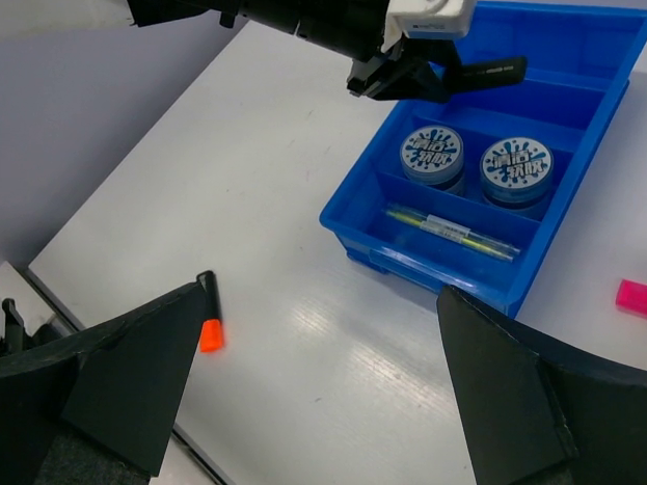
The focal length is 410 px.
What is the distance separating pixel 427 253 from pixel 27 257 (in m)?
0.675

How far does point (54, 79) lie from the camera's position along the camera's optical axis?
0.646 meters

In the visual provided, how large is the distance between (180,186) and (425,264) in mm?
438

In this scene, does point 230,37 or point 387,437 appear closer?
point 387,437

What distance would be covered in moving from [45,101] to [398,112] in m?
0.566

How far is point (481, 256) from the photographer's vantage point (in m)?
0.411

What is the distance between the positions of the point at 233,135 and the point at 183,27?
0.955 feet

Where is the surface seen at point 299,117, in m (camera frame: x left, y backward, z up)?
(0.036, -0.618, 0.189)

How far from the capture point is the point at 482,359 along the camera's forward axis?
0.102m

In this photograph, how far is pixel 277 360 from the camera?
1.438 ft

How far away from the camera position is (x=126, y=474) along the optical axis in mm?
97

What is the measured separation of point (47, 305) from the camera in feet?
1.963

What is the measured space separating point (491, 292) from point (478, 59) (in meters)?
0.371

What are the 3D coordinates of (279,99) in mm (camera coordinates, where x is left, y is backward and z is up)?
(70, -656, 231)

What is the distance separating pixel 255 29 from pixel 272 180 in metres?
0.395

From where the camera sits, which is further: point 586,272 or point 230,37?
point 230,37

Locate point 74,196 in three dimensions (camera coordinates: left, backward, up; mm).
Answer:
(440, -726, 81)

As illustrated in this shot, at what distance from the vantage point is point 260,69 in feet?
2.356

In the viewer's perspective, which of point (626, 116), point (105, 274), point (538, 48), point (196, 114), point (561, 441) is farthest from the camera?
point (196, 114)

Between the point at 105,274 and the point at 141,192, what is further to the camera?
the point at 141,192

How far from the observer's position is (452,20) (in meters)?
0.233

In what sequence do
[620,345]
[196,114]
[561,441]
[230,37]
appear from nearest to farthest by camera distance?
[561,441] → [620,345] → [196,114] → [230,37]

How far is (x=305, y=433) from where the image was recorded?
0.392m
